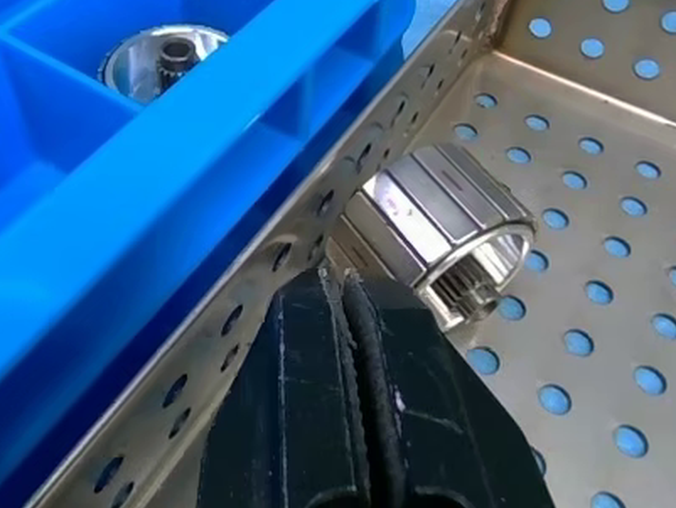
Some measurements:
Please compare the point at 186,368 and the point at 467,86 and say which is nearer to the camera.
point at 186,368
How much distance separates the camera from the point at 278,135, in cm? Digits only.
11.7
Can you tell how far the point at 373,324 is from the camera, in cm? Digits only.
7.7
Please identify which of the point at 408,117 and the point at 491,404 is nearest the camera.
point at 491,404
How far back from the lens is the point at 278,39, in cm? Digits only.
10.5
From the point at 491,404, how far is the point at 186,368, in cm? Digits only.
5.1
